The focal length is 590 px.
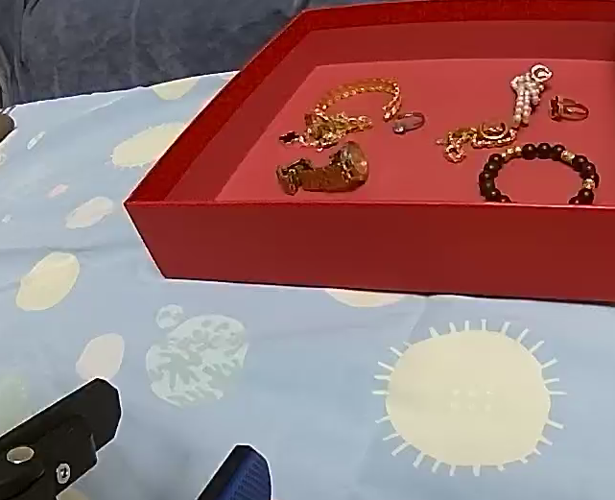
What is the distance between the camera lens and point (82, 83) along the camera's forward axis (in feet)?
3.60

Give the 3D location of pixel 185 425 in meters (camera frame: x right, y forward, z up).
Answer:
(-0.052, 0.232, -0.070)

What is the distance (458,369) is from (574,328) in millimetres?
50

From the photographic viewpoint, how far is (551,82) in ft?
1.17

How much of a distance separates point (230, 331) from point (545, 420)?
0.14 metres

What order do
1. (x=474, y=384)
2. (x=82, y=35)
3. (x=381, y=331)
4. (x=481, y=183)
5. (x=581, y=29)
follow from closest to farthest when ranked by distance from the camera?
(x=474, y=384) → (x=381, y=331) → (x=481, y=183) → (x=581, y=29) → (x=82, y=35)

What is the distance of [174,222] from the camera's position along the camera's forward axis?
0.890 feet

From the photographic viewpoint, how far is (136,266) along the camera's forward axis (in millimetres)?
320

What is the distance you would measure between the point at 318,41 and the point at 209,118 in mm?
148

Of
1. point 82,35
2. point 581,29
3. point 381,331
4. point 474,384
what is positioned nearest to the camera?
point 474,384

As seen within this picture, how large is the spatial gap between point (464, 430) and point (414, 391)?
26 mm

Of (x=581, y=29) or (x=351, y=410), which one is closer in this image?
(x=351, y=410)

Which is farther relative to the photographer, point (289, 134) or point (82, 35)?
point (82, 35)

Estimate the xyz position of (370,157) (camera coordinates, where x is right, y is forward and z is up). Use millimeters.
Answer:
(36, 340, 53)

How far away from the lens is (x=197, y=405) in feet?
0.78

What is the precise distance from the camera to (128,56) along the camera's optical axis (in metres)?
1.02

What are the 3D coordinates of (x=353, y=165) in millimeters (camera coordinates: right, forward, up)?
(24, 316, 45)

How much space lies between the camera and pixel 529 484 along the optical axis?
17.5 cm

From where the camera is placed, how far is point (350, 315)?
0.25 metres

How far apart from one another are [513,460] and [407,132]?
220 mm

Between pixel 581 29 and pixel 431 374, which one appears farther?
pixel 581 29

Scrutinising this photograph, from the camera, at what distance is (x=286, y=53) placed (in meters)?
0.41

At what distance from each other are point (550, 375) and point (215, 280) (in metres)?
0.17
